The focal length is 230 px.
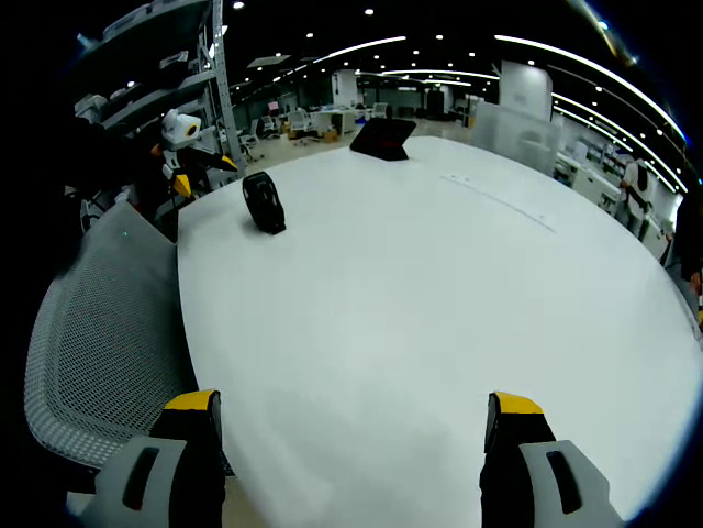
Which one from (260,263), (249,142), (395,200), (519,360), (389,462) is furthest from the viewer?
(249,142)

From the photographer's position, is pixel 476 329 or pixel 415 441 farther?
pixel 476 329

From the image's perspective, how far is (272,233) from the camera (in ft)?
1.102

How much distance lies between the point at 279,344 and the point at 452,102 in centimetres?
655.2

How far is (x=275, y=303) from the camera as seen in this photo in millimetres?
238

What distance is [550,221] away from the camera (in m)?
0.337

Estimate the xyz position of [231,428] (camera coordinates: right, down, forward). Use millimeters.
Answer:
(-100, 121, 142)

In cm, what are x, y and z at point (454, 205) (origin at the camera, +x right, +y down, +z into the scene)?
(17.6, -13.0, 36.9)

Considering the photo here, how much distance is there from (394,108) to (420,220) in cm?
600.6

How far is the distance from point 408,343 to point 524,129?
4.026 ft

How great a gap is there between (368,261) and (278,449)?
0.219 metres

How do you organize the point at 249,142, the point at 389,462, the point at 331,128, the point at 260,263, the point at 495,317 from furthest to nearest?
the point at 249,142
the point at 331,128
the point at 260,263
the point at 495,317
the point at 389,462

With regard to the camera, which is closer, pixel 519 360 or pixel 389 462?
pixel 389 462

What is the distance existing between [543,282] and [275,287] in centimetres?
34.0

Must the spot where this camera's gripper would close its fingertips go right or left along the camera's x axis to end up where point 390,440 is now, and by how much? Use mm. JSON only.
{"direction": "right", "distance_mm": 22}

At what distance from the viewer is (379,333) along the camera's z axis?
205 millimetres

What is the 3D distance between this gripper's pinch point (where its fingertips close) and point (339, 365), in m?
0.063

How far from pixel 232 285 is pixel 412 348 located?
221 millimetres

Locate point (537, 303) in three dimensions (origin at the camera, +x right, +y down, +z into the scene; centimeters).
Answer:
(21.6, 2.8, 21.1)

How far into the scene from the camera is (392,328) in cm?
20.9

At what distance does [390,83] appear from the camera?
4.235 m

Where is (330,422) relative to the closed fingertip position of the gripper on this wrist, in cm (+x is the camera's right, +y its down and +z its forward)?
(-2.2, 4.6, 2.4)

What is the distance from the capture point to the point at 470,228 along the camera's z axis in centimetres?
31.7

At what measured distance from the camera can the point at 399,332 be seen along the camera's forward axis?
205 millimetres

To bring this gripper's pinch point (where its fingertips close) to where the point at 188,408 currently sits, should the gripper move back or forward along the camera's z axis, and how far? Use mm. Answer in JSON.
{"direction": "back", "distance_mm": 52}

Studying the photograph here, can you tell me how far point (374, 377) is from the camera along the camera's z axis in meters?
0.176

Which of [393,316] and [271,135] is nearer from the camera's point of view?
[393,316]
